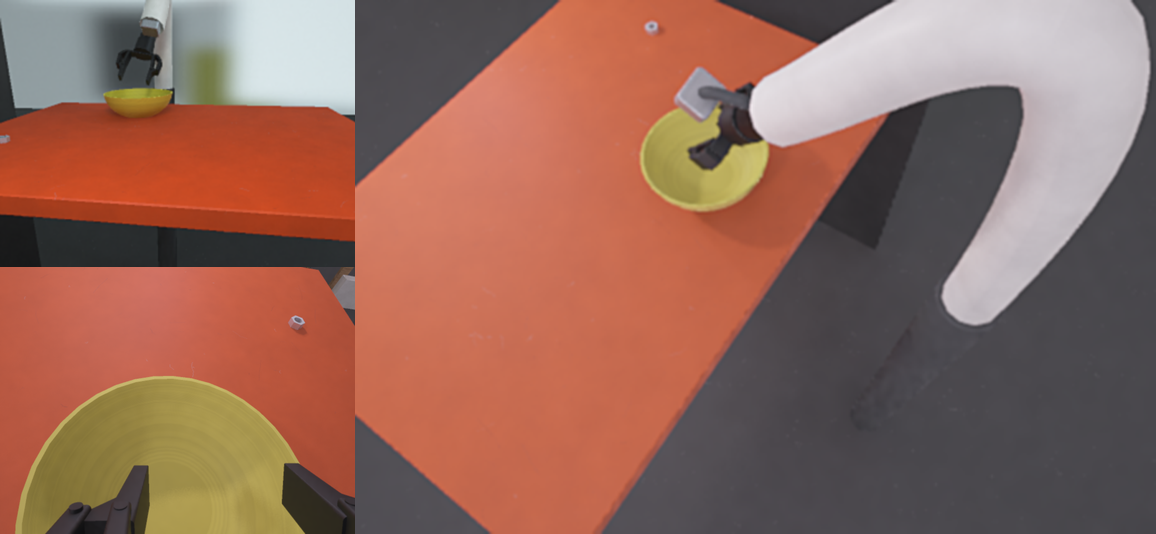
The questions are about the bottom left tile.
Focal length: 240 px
(1) Tell which is farther away: the bowl at (183, 452) or the nut at (296, 323).
Solution: nut
(2) Identify the one closer to the camera: the point at (86, 411) or the point at (41, 436).
Solution: point at (86, 411)
(3) What's the depth to the point at (173, 531) in centimeters? Digits only.
Solution: 18.6
(4) Say the depth of the point at (335, 402). Give it in centimeters. Digits only.
Solution: 29.7
(5) Work out how far the point at (129, 449) is from the camera's viewpoint. Give it in centimeters. Digits only.
Solution: 20.9
(6) What's the depth of the point at (24, 334) in this frame in centimeters? Digits only.
Solution: 27.5
(7) How far is the point at (45, 496) from me, looking through this camera in centimeters? Digits only.
Solution: 14.9
(8) Find the real distance, not the image one, between the nut at (296, 323) and the bowl at (183, 452). Give it in centimeters. Digits only.
Solution: 28.0
